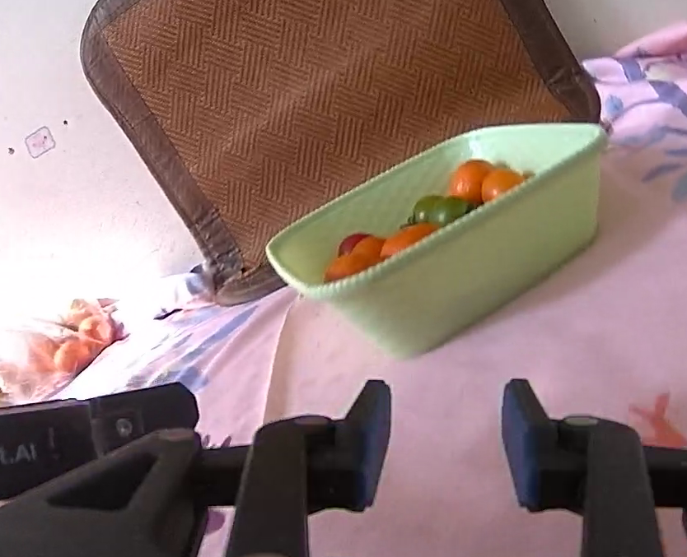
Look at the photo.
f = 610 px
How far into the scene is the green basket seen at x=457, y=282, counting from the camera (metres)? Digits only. 0.270
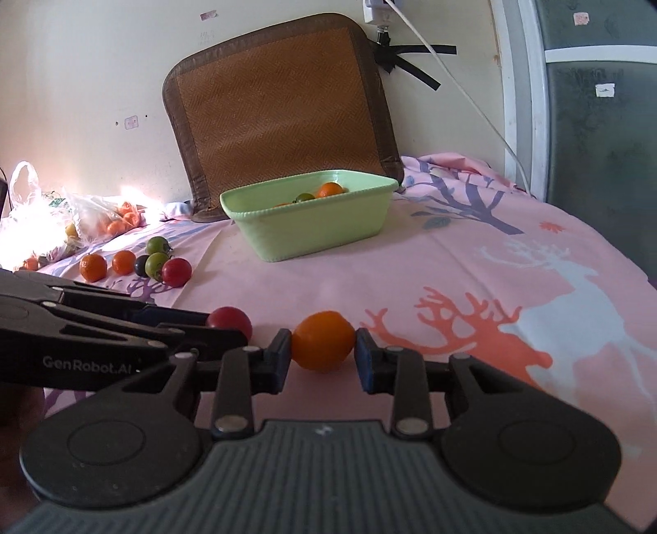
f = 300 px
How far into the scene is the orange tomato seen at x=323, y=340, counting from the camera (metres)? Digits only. 0.133
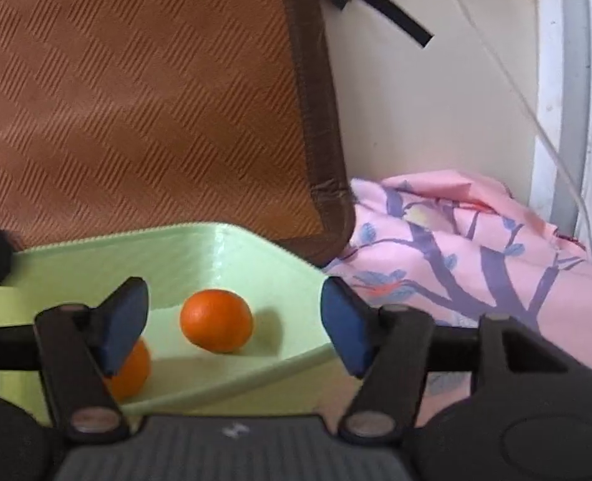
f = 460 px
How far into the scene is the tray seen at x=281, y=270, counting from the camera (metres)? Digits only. 0.255
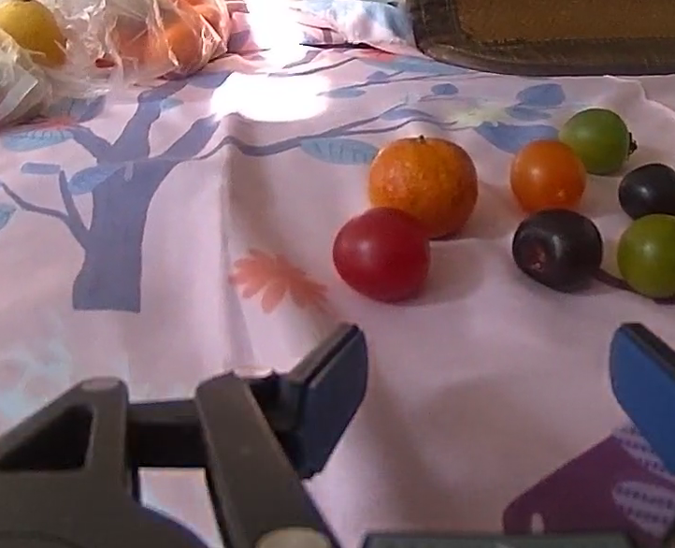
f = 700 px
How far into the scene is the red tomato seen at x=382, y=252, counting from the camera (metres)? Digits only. 0.211
